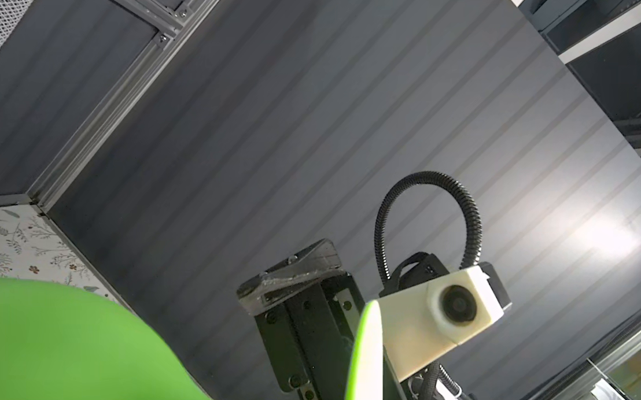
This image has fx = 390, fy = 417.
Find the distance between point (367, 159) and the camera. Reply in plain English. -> Depth: 77.5 cm.
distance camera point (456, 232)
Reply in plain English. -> Maybe 75.8 cm.
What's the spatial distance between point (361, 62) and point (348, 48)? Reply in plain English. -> They're about 3.5 cm apart.
